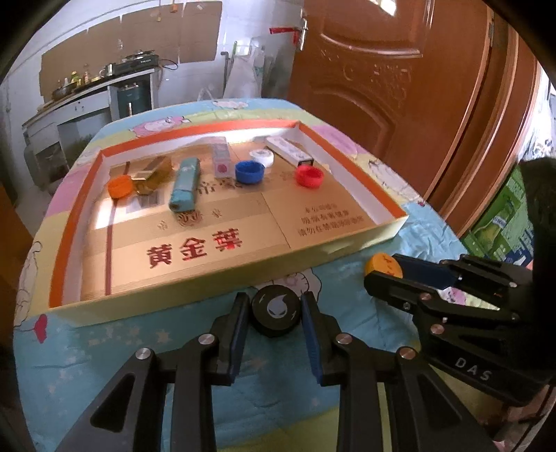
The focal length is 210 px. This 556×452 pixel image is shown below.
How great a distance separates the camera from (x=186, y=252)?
15.1cm

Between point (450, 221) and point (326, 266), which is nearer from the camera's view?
point (326, 266)

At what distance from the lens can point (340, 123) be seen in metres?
0.685

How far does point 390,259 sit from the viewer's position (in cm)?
14.7

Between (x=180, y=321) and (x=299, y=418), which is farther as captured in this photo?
(x=180, y=321)

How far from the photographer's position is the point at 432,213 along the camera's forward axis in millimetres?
252

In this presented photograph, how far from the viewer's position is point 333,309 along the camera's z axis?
14.0cm

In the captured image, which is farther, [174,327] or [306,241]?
[306,241]

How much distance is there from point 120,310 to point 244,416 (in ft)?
0.317

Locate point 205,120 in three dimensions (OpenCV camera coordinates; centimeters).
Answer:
(-13.6, -23.7, 34.6)

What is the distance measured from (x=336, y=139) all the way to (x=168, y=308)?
0.380 metres

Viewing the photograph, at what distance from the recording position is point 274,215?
0.619ft

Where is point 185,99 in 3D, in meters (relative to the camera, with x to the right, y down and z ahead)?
(-0.818, -1.284, 1.470)

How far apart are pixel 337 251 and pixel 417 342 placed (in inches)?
3.95

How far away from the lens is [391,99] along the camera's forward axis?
45.8 centimetres

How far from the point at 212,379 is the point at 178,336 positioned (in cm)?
6.2

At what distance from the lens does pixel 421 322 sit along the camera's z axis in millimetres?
85
